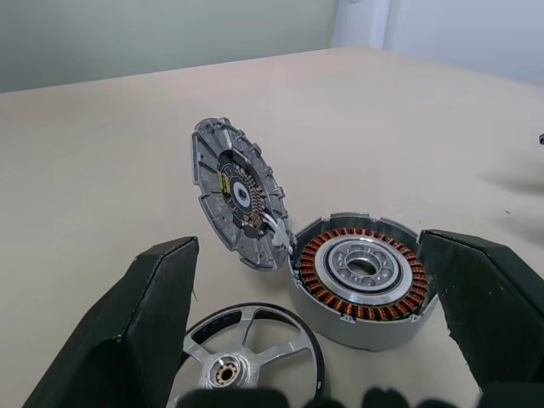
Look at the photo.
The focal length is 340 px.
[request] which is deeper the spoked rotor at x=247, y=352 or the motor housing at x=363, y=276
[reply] the motor housing
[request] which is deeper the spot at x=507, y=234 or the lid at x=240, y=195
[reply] the spot at x=507, y=234
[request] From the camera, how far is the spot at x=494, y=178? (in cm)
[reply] 31.9 centimetres
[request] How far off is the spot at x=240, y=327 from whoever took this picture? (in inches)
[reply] 6.2 inches
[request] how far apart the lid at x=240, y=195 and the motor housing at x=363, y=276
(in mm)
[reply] 84 millimetres
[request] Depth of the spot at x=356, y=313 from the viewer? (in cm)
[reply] 17.5 centimetres
